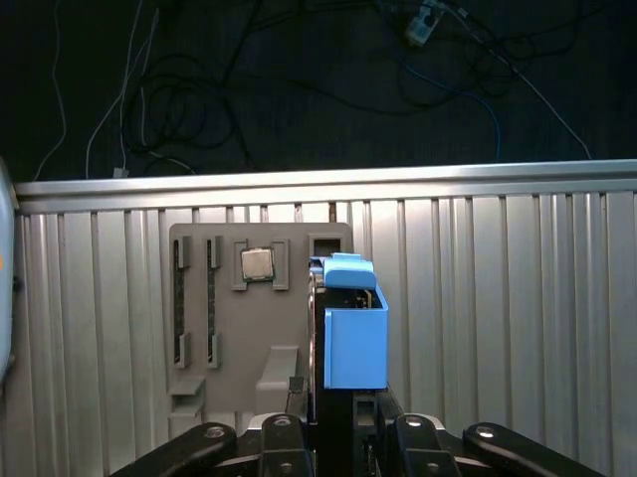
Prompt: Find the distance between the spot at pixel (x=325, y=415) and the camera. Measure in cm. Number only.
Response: 12.3

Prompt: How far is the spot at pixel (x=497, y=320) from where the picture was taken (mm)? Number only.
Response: 461

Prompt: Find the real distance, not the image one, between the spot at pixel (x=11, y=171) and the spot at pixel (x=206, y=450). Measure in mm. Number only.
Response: 1591

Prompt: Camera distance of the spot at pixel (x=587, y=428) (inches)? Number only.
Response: 18.2

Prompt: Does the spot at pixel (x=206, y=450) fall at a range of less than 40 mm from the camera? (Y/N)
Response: N.

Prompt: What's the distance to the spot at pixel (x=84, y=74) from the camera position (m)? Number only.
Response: 1.295

